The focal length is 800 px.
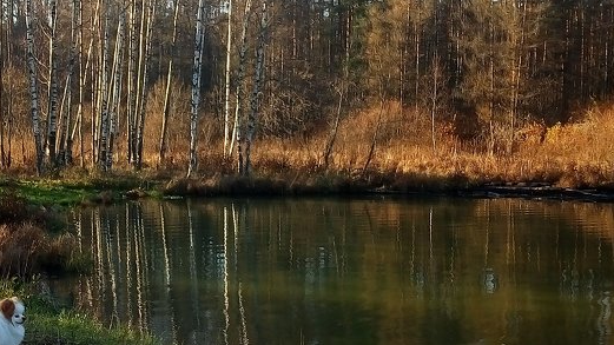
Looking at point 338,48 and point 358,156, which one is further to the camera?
point 338,48

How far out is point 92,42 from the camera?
97.1 ft

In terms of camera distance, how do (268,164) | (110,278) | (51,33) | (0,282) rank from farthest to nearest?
(268,164)
(51,33)
(110,278)
(0,282)

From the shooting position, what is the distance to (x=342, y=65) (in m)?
47.8

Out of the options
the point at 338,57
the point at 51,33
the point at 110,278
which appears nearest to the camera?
the point at 110,278

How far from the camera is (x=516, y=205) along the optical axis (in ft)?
98.1

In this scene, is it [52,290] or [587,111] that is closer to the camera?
[52,290]

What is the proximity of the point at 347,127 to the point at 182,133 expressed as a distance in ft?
27.0

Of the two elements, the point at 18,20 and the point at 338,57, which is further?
the point at 338,57

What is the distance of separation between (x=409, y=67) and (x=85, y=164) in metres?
21.0

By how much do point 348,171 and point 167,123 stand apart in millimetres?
8790

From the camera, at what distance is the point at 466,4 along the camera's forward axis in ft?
145

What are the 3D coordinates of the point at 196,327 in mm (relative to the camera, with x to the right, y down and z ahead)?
(-1584, 2211, 11231)

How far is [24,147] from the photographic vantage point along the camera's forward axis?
32.3 metres

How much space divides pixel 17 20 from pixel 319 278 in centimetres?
2949

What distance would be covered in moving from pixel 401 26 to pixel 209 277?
3111cm

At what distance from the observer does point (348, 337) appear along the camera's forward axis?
11109mm

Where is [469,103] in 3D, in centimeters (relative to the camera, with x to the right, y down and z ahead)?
(877, -378, 4488)

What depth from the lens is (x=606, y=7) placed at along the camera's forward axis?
45.3m

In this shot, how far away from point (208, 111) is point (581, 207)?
1913 cm

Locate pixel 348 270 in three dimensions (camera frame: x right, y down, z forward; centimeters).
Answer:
(80, 197, 1623)

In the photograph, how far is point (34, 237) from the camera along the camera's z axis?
14.0 m

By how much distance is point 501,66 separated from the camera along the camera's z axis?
4177 cm
